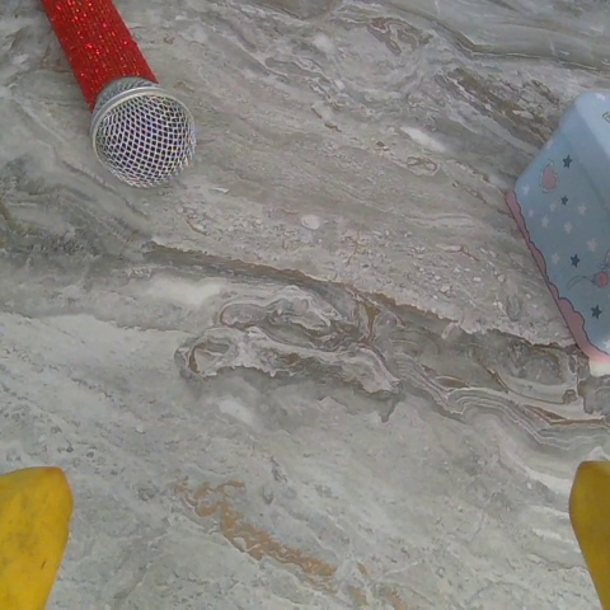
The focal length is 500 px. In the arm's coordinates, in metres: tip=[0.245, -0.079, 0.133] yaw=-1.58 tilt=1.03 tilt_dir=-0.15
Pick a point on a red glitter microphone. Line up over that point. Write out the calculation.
Red glitter microphone: at (142, 130)
Spot straight below the gripper: (250, 557)
Offset right in the picture ≈ -0.068 m
Offset up in the picture ≈ 0.173 m
Picture right, in the arm's axes = (cos(yaw), sin(yaw)) = (cos(-1.58), sin(-1.58)) = (-0.009, -1.000)
Picture up, in the arm's axes = (-sin(yaw), cos(yaw)) = (1.000, -0.009)
Move = offset right · picture right + offset up · picture up = -0.068 · (-0.009, -1.000) + 0.173 · (1.000, -0.009) = (0.174, 0.066) m
New position = tip + move = (0.245, -0.079) + (0.174, 0.066) = (0.419, -0.013) m
Distance to move = √(0.174² + 0.066²) = 0.186 m
Already lined up (within 0.02 m)? 0.186 ≥ 0.02, so no
